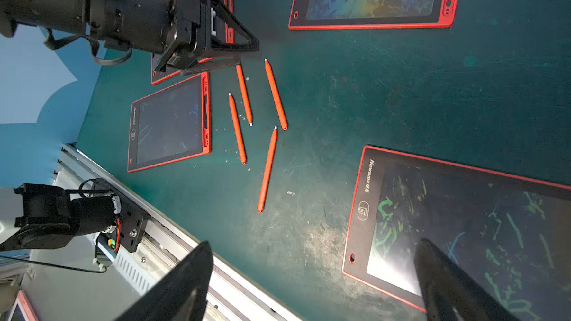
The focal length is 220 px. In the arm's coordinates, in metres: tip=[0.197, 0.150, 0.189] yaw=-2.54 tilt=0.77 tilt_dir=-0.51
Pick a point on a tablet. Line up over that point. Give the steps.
Tablet: pixel (170, 135)
Spot straight below the gripper: (369, 210)
Gap right in the image ≈ -0.365 m
Gap up in the image ≈ 0.111 m
Image right, in the arm's axes = (cos(yaw), sin(yaw)) = (cos(-2.54), sin(-2.54)) = (-0.824, -0.566)
Image up, in the arm's axes = (-sin(yaw), cos(yaw)) = (0.566, -0.824)
Move = gap right × image right + gap up × image up = -0.365 × (-0.824, -0.566) + 0.111 × (0.566, -0.824) = (0.364, 0.115) m
Goal = tip + move = (0.197, 0.150) + (0.364, 0.115) = (0.561, 0.265) m
Distance to move = √(0.364² + 0.115²) = 0.382 m
Already lined up (within 0.02 m)? 0.382 ≥ 0.02, so no
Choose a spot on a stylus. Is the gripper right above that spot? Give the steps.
Stylus: pixel (268, 68)
Spot straight below the gripper: (369, 210)
Gap right in the image ≈ -0.147 m
Gap up in the image ≈ 0.196 m
Image right, in the arm's axes = (cos(yaw), sin(yaw)) = (cos(-2.54), sin(-2.54)) = (-0.824, -0.566)
Image up, in the arm's axes = (-sin(yaw), cos(yaw)) = (0.566, -0.824)
Move = gap right × image right + gap up × image up = -0.147 × (-0.824, -0.566) + 0.196 × (0.566, -0.824) = (0.232, -0.078) m
Goal = tip + move = (0.197, 0.150) + (0.232, -0.078) = (0.429, 0.072) m
Distance to move = √(0.232² + (-0.078)²) = 0.245 m
Lined up (within 0.02 m)? 0.245 ≥ 0.02, so no
